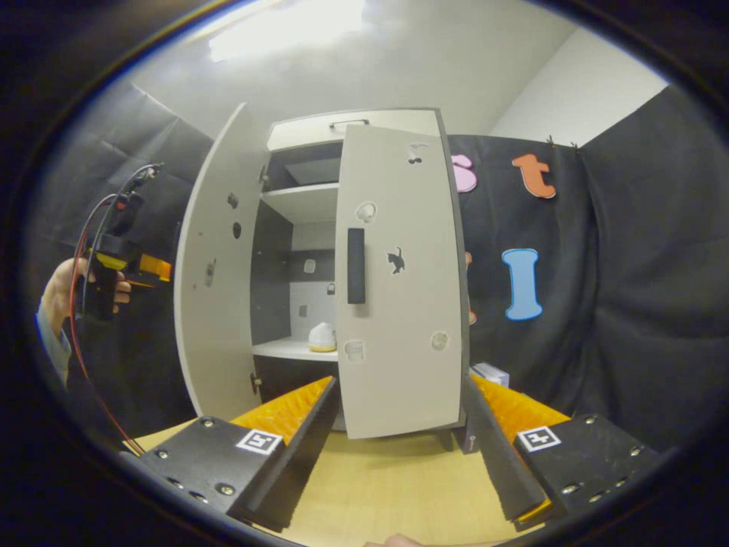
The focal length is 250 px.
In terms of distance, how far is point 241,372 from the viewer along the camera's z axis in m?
0.490

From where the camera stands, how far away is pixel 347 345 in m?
0.408

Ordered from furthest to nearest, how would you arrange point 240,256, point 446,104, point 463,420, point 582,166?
point 446,104
point 582,166
point 240,256
point 463,420

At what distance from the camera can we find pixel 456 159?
910mm

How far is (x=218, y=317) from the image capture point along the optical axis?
44.1cm

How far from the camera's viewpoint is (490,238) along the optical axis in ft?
2.714

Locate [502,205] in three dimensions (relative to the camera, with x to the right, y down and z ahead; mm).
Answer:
(547, -321, 833)

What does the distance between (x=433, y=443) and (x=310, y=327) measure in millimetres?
577

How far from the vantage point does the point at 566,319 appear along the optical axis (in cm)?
70.3

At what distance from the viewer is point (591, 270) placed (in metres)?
0.703

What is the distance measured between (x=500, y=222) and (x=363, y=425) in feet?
2.954

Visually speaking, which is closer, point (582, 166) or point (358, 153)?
point (358, 153)

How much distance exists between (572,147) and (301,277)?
61.87 inches

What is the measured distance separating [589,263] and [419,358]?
0.932 m

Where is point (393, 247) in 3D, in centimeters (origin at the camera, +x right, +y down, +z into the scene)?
(5.4, -5.6, 44.8)

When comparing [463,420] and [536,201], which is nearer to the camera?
[463,420]

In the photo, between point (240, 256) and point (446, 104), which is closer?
point (240, 256)

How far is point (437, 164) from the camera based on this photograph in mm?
505

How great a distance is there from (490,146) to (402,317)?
1.039m

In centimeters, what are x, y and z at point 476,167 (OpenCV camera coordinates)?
(46.8, -53.2, 88.3)

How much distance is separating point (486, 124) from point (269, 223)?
8.650 feet

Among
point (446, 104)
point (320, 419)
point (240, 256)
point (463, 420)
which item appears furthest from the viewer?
point (446, 104)

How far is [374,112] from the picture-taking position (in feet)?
1.992
